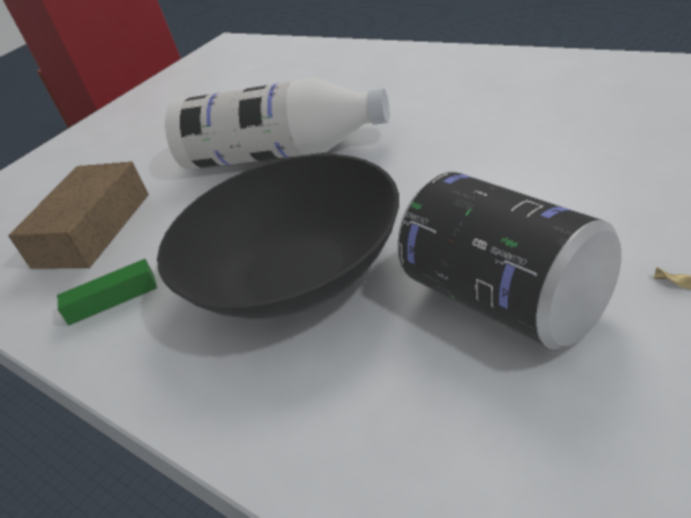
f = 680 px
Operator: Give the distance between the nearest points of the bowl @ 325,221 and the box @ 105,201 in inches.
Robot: 4
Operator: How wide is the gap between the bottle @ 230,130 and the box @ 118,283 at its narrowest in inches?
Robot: 5
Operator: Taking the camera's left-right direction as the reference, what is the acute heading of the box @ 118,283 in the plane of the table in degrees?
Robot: 21
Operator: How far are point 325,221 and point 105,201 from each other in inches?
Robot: 8
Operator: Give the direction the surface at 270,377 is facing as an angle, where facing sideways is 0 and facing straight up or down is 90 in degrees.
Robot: 90
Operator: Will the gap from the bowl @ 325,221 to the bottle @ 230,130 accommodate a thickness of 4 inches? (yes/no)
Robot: No
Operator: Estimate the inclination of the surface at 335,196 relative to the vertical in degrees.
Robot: 43
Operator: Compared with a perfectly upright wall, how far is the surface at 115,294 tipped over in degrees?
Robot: 0
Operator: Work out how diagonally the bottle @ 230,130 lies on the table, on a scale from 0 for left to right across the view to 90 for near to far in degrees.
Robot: 10
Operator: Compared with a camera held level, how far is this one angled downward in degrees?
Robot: 37
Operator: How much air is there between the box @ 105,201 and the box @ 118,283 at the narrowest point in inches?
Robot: 2
